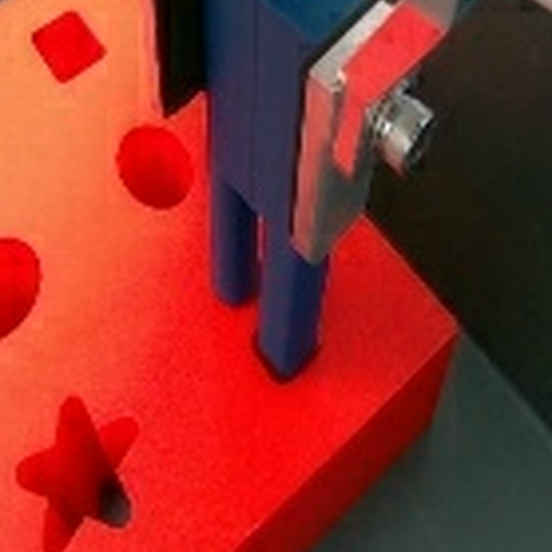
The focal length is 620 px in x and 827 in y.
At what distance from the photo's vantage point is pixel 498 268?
241mm

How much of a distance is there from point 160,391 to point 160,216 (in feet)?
0.177

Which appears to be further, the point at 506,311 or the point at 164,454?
the point at 506,311

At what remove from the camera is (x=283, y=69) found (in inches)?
5.05

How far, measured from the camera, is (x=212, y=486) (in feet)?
0.591

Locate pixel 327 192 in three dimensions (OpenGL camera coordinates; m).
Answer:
(0.011, 0.013, -0.132)

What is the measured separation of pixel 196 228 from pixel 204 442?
0.206ft

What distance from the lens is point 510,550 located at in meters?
0.220

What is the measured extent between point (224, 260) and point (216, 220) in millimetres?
13

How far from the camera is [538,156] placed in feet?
0.719

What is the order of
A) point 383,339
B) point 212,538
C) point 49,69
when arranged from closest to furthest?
point 212,538, point 383,339, point 49,69

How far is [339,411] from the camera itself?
0.625 ft

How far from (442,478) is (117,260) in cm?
13.2

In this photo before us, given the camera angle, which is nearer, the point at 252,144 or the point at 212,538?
the point at 252,144

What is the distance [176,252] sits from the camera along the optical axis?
8.57 inches

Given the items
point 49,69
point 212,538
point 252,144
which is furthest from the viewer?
point 49,69

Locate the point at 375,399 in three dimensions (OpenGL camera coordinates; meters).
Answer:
(0.030, -0.028, -0.192)

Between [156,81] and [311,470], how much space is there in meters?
0.094

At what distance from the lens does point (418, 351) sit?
0.199m

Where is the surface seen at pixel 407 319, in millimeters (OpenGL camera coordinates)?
(42, -11, -205)

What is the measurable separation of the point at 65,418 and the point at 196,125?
101mm

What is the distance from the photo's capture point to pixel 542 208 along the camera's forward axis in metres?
0.222

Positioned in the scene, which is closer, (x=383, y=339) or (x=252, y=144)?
(x=252, y=144)
